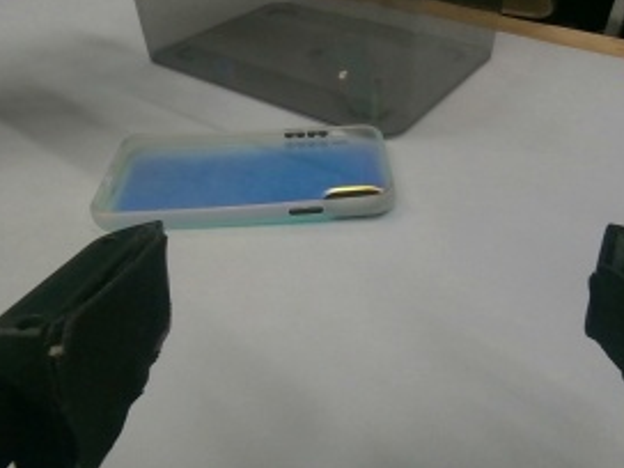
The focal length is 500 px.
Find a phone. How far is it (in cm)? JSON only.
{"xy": [264, 177], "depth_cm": 26.7}
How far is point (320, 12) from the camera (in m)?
0.263
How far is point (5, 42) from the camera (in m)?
0.425
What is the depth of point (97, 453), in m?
0.068
